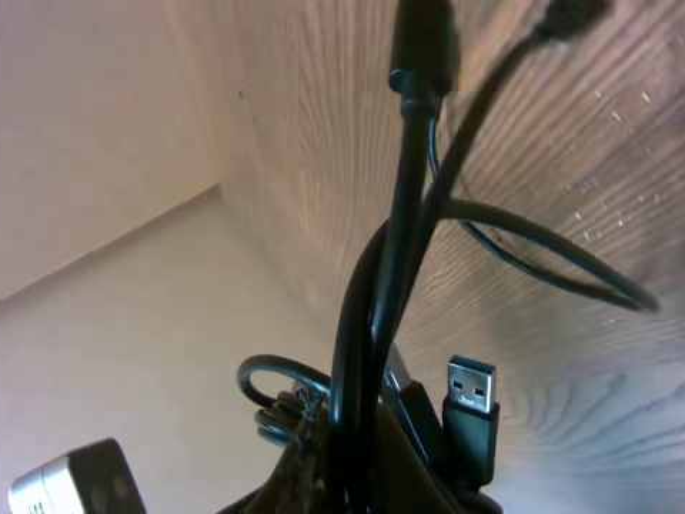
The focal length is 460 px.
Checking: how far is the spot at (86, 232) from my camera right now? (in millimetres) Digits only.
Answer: 763
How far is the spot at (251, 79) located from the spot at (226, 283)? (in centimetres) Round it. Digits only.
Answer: 55
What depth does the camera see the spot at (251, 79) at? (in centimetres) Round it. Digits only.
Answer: 43
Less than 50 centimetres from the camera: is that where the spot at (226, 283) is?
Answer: No.
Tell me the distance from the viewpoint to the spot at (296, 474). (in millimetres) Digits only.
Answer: 64
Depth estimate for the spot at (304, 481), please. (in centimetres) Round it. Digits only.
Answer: 6
